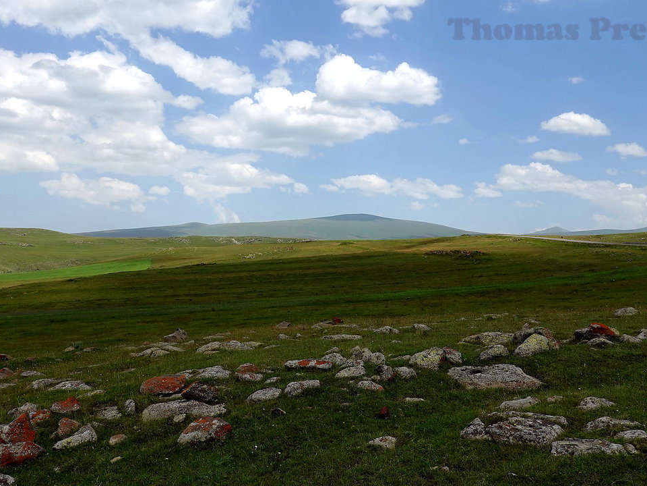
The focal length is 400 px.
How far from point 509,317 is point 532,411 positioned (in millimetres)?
28827

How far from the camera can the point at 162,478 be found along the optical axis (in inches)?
572

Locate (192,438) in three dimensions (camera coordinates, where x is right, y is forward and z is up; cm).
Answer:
(-562, 1686, -834)

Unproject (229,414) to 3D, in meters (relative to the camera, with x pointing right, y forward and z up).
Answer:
(-4.52, 18.97, -8.20)

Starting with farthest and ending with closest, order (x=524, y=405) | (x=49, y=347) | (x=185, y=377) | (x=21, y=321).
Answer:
1. (x=21, y=321)
2. (x=49, y=347)
3. (x=185, y=377)
4. (x=524, y=405)

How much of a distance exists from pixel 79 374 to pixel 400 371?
22.7m

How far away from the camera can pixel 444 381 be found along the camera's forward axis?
22.5 metres

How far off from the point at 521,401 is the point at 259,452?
11805 mm

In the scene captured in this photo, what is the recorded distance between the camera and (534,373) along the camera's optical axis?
23037mm

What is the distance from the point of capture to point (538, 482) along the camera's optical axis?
42.4 feet

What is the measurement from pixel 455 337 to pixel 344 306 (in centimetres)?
2882

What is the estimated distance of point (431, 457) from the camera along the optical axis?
15.0 meters

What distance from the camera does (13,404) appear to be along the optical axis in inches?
847

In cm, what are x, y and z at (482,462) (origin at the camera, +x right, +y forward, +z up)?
(549, 1442, -764)

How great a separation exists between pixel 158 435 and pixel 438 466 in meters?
11.8

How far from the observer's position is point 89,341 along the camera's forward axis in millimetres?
44824

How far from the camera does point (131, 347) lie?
38350 millimetres

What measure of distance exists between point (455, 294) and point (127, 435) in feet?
190

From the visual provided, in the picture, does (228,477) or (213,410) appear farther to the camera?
(213,410)

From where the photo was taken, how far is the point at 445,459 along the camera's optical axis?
1479cm

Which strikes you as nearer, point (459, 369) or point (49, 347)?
point (459, 369)

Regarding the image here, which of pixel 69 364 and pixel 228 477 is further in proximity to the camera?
pixel 69 364

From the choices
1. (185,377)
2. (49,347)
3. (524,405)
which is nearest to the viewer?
(524,405)
